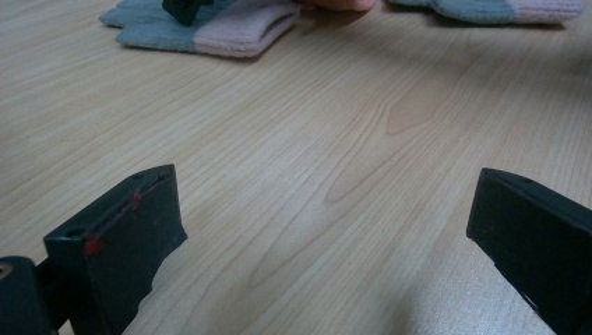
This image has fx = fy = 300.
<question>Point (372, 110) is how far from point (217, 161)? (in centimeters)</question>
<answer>9.7 centimeters</answer>
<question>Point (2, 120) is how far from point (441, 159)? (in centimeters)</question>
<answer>25.2 centimeters</answer>
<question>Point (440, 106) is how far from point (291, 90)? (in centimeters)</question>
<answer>9.5 centimeters</answer>
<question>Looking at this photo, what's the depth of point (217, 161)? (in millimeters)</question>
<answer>158 millimeters</answer>
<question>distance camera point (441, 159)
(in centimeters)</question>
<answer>15.9 centimeters</answer>
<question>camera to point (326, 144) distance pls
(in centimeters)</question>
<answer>16.6 centimeters</answer>
